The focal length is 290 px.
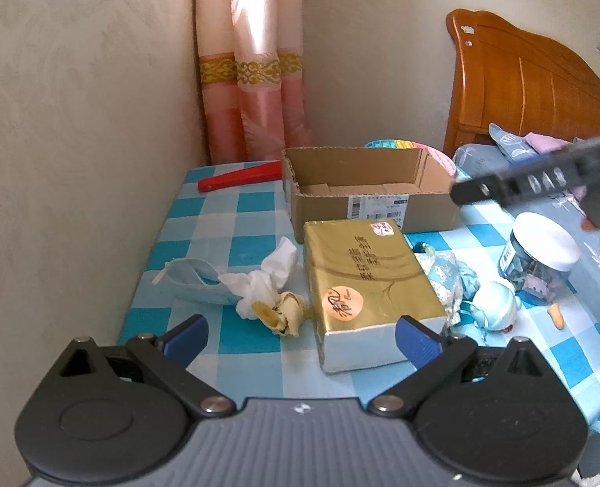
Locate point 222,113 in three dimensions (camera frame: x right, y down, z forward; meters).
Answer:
(-0.174, -0.291, 0.595)

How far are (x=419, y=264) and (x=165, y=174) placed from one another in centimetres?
37.0

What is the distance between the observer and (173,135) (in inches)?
17.11

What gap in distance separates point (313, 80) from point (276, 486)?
1.201 meters

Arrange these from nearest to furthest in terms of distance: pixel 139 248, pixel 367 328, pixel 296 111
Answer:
pixel 367 328 < pixel 139 248 < pixel 296 111

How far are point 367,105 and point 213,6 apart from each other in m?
0.809

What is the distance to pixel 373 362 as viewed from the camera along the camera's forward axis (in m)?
0.213

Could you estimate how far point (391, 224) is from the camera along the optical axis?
0.905 feet

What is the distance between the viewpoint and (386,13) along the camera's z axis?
84.9 centimetres

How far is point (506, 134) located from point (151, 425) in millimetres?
1317

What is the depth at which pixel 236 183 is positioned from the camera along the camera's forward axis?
0.465 meters

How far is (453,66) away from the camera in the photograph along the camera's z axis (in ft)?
3.199

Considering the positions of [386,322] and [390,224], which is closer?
[386,322]

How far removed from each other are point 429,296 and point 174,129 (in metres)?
0.452

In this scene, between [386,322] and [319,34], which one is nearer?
[386,322]

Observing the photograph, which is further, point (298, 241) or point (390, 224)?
point (298, 241)

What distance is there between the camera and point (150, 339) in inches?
3.59

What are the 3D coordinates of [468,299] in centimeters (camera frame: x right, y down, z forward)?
(17.3, 5.7, 26.1)

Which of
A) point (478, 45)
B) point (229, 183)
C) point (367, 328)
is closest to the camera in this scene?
point (367, 328)

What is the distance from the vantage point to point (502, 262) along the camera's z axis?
0.291m

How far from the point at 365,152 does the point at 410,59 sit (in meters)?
0.907

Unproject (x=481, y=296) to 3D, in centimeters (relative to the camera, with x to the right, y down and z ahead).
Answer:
(16.8, 4.9, 23.1)

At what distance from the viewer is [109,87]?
0.724ft
